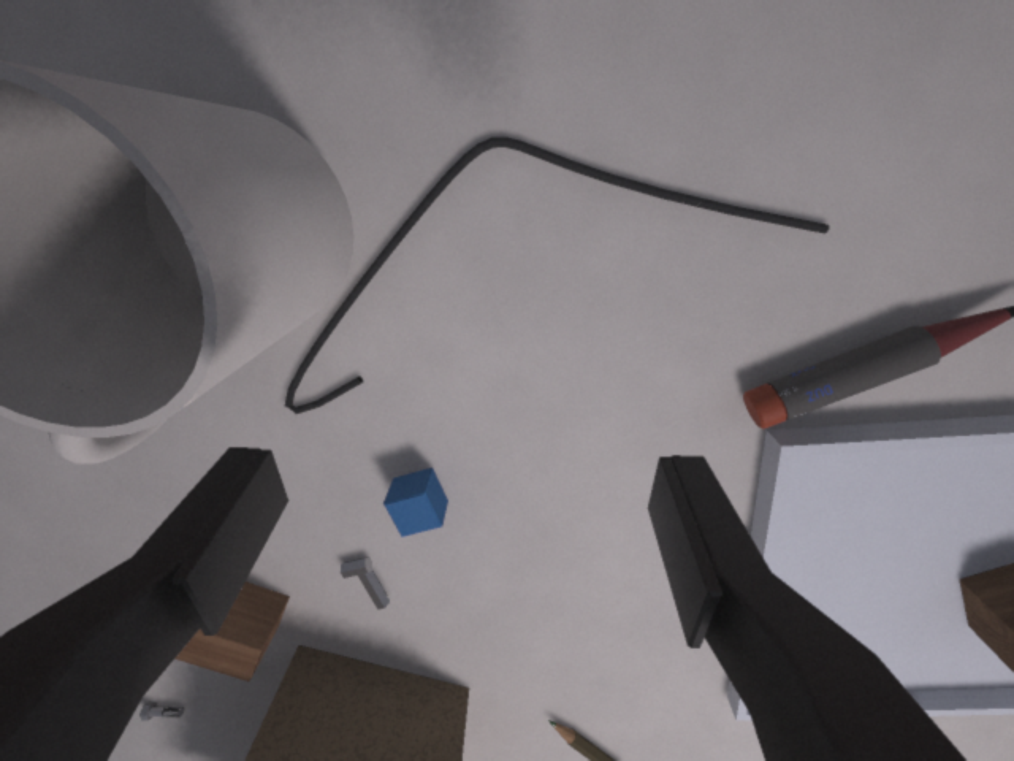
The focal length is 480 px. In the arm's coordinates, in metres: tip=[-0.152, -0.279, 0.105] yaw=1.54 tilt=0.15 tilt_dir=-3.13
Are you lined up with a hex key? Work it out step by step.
Hex key: pixel (366, 579)
Where the gripper would land: (496, 311)
Offset right in the image ≈ -0.071 m
Offset up in the image ≈ -0.151 m
Image right, in the arm's axes = (cos(yaw), sin(yaw)) = (cos(1.54), sin(1.54)) = (0.031, 1.000)
Image up, in the arm's axes = (-sin(yaw), cos(yaw)) = (-1.000, 0.031)
Move = offset right · image right + offset up · image up = -0.071 · (0.031, 1.000) + (-0.151) · (-1.000, 0.031) = (0.149, -0.076) m
Goal = tip + move = (-0.152, -0.279) + (0.149, -0.076) = (-0.003, -0.355) m
Length of the move = √(0.149² + (-0.076)²) = 0.167 m
Lined up (within 0.02 m)? 0.167 ≥ 0.02, so no
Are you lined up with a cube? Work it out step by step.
Cube: pixel (415, 503)
Where the gripper would land: (496, 311)
Offset right in the image ≈ -0.036 m
Offset up in the image ≈ -0.087 m
Image right, in the arm's axes = (cos(yaw), sin(yaw)) = (cos(1.54), sin(1.54)) = (0.031, 1.000)
Image up, in the arm's axes = (-sin(yaw), cos(yaw)) = (-1.000, 0.031)
Move = offset right · image right + offset up · image up = -0.036 · (0.031, 1.000) + (-0.087) · (-1.000, 0.031) = (0.086, -0.039) m
Goal = tip + move = (-0.152, -0.279) + (0.086, -0.039) = (-0.066, -0.318) m
Length of the move = √(0.086² + (-0.039)²) = 0.094 m
Lined up (within 0.02 m)? 0.094 ≥ 0.02, so no
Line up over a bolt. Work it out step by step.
Bolt: pixel (159, 711)
Where the gripper would land: (496, 311)
Offset right in the image ≈ -0.226 m
Offset up in the image ≈ -0.278 m
Image right, in the arm's axes = (cos(yaw), sin(yaw)) = (cos(1.54), sin(1.54)) = (0.031, 1.000)
Image up, in the arm's axes = (-sin(yaw), cos(yaw)) = (-1.000, 0.031)
Move = offset right · image right + offset up · image up = -0.226 · (0.031, 1.000) + (-0.278) · (-1.000, 0.031) = (0.271, -0.235) m
Goal = tip + move = (-0.152, -0.279) + (0.271, -0.235) = (0.119, -0.514) m
Length of the move = √(0.271² + (-0.235)²) = 0.359 m
Lined up before moving (within 0.02 m)? 0.359 ≥ 0.02, so no
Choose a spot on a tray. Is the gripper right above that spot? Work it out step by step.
Tray: pixel (895, 544)
Where the gripper would land: (496, 311)
Offset right in the image ≈ 0.208 m
Offset up in the image ≈ -0.121 m
Image right, in the arm's axes = (cos(yaw), sin(yaw)) = (cos(1.54), sin(1.54)) = (0.031, 1.000)
Image up, in the arm's axes = (-sin(yaw), cos(yaw)) = (-1.000, 0.031)
Move = offset right · image right + offset up · image up = 0.208 · (0.031, 1.000) + (-0.121) · (-1.000, 0.031) = (0.127, 0.204) m
Goal = tip + move = (-0.152, -0.279) + (0.127, 0.204) = (-0.025, -0.075) m
Length of the move = √(0.127² + 0.204²) = 0.240 m
Lined up (within 0.02 m)? 0.240 ≥ 0.02, so no
